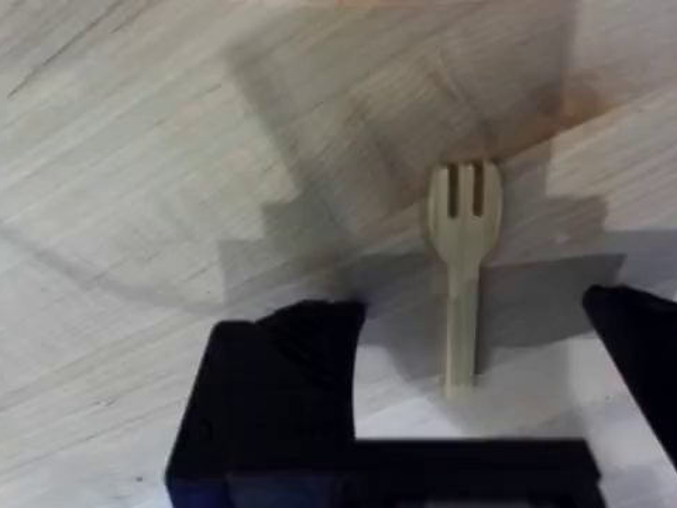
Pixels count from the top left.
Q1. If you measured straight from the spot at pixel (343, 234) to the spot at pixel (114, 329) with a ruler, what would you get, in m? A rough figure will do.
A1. Around 0.10 meters, point to point.

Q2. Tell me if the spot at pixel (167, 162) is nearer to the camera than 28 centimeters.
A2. yes

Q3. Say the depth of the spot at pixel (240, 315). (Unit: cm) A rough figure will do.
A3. It's about 20 centimeters away.

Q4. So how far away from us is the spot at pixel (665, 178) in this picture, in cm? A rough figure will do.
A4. About 18 centimeters.

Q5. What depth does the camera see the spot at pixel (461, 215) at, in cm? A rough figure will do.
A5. 18 centimeters, roughly.

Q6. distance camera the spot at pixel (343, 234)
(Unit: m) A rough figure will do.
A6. Around 0.19 meters.

